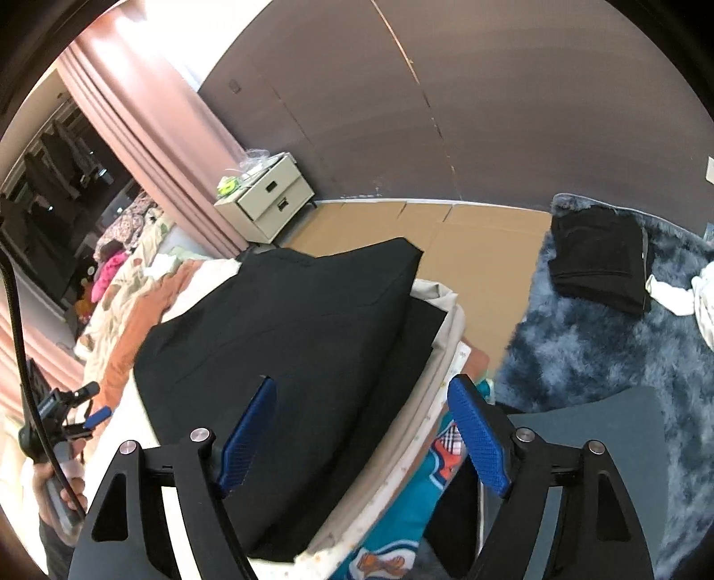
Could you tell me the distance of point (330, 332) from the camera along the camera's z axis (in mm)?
218

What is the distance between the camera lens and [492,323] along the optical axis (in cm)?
73.0

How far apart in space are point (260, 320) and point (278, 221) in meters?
1.458

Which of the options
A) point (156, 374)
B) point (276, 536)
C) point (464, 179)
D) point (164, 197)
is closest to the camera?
point (276, 536)

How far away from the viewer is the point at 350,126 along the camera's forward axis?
3.659 ft

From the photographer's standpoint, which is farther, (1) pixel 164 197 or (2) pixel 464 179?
(1) pixel 164 197

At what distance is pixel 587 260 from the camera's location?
57.5cm

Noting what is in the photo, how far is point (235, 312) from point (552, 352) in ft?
2.413

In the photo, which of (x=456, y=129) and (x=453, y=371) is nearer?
(x=453, y=371)

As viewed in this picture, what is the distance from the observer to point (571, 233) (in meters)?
0.659

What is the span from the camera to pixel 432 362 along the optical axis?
0.936ft

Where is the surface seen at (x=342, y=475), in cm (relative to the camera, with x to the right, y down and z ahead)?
(-1.4, 13.2, 18.8)

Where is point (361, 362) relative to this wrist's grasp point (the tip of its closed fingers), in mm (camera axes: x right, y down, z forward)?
(0, 5, 71)

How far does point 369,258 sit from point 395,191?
1.245 metres

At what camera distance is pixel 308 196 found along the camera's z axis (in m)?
1.700

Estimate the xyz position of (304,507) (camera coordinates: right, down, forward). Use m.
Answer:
(-0.041, 0.149, 0.163)

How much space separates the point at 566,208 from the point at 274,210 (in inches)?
58.71

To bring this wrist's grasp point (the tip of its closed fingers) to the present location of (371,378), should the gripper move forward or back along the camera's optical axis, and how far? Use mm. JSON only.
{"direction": "forward", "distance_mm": 72}

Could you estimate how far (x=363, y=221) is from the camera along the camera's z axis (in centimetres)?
137.1

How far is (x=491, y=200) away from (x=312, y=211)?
1142mm

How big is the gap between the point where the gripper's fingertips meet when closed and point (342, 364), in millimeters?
71

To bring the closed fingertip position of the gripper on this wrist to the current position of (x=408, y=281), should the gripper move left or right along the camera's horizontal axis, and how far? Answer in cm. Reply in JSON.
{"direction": "right", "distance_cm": 4.3}

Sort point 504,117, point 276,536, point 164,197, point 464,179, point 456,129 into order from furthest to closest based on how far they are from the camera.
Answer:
point 164,197 → point 464,179 → point 456,129 → point 504,117 → point 276,536

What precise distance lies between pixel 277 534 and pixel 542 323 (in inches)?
30.38

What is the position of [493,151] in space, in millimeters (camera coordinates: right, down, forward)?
(510, -590, 841)

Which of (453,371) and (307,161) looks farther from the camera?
(307,161)

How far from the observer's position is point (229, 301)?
13.24 inches
